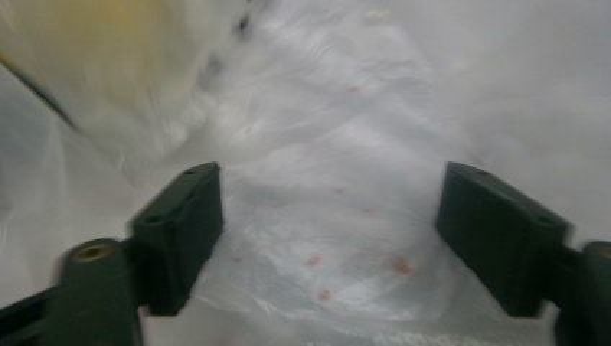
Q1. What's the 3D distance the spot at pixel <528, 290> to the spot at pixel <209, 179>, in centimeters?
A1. Estimated: 8.4 cm.

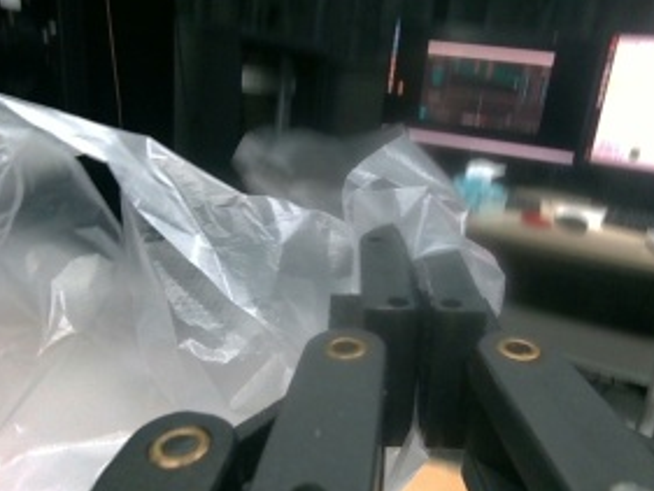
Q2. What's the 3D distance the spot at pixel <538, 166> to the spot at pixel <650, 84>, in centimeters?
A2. Estimated: 34.1 cm.

